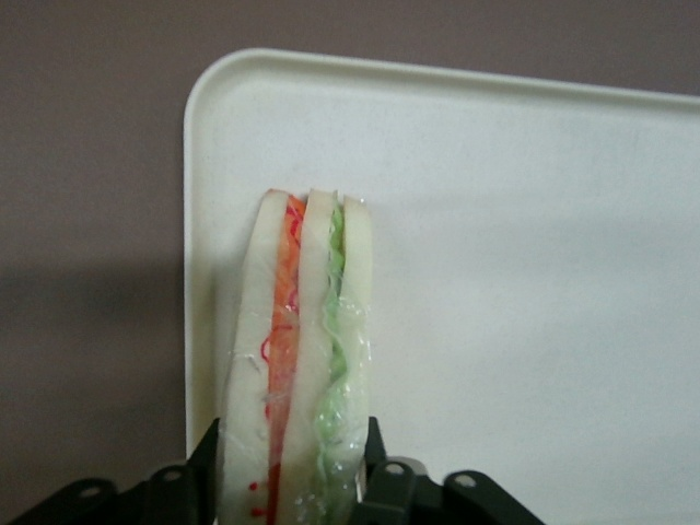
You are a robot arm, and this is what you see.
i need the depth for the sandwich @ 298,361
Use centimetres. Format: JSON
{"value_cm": 13.3}
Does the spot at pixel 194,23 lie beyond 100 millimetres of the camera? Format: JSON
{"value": true}
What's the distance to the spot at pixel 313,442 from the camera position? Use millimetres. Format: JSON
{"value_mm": 122}
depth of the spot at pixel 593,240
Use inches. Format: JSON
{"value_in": 9.3}
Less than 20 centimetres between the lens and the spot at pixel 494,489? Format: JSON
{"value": true}
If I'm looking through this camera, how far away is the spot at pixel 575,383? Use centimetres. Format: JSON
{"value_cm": 24.3}
